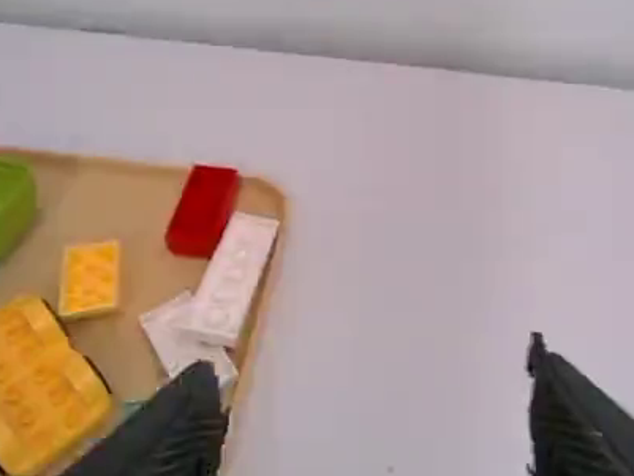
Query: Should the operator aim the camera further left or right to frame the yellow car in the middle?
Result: left
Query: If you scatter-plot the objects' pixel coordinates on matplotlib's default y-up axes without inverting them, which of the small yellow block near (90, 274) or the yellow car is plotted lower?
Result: the small yellow block
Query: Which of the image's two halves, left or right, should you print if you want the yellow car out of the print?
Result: right
